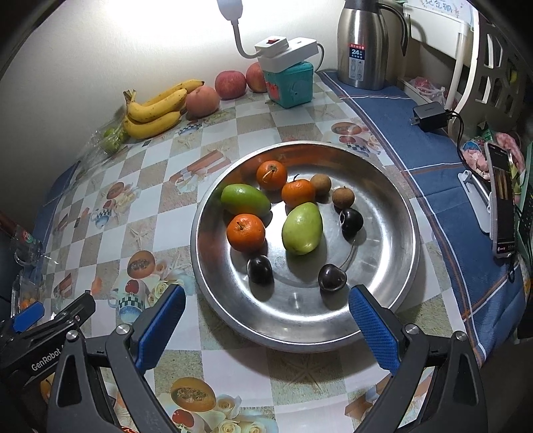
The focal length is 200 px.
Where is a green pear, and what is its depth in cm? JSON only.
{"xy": [302, 227], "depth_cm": 18.4}
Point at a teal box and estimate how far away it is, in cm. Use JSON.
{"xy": [289, 88], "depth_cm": 30.2}
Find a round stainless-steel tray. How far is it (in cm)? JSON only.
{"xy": [287, 314], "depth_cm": 18.2}
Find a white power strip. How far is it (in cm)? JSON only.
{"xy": [276, 56], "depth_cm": 24.1}
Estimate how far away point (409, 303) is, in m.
0.16
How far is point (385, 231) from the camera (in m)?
0.20
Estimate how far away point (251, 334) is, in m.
0.15
